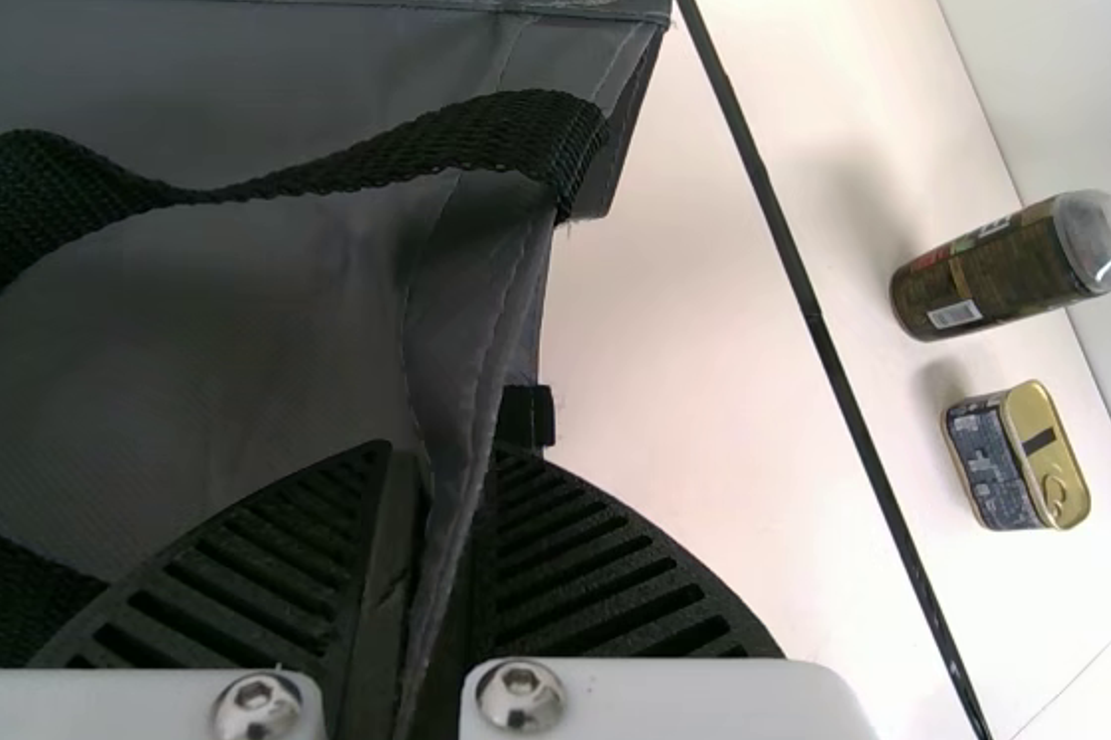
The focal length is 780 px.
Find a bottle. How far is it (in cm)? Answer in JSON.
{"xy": [1046, 258], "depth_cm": 47.5}
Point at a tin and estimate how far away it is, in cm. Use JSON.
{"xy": [1018, 469], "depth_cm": 52.6}
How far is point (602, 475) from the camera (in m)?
0.426
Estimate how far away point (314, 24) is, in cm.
32.7
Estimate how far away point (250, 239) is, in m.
0.314
